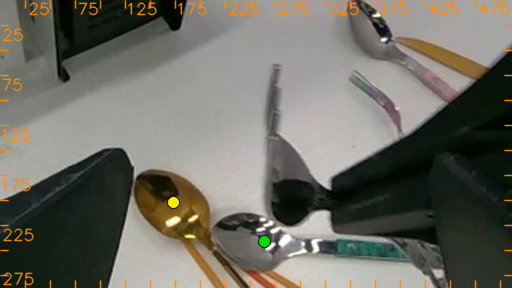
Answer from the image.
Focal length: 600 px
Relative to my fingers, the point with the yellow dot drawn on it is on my left.
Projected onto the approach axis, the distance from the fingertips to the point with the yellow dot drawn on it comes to 13 cm.
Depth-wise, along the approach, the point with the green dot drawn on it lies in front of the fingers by 11 cm.
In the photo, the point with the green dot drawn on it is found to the left of the gripper.
